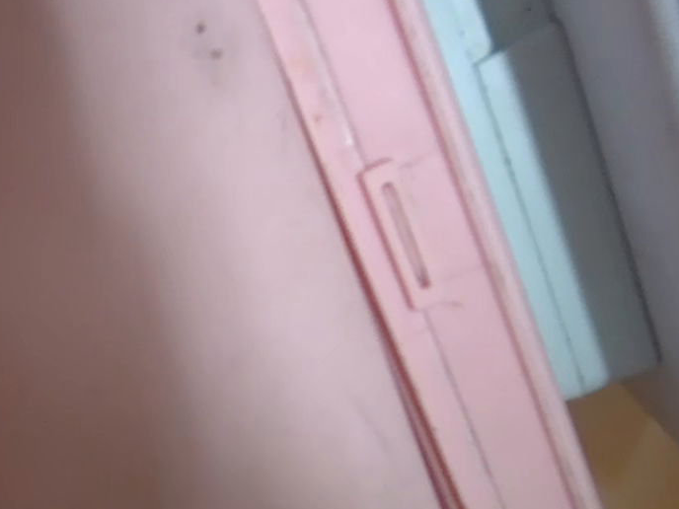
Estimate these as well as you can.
- Compute the depth of the spot at (378, 325) in camera coordinates.
- 13.6 cm
- Depth to the spot at (518, 328), please.
- 14.0 cm
- How far into the scene is the spot at (489, 140), counting from the camera?
- 14.1 cm
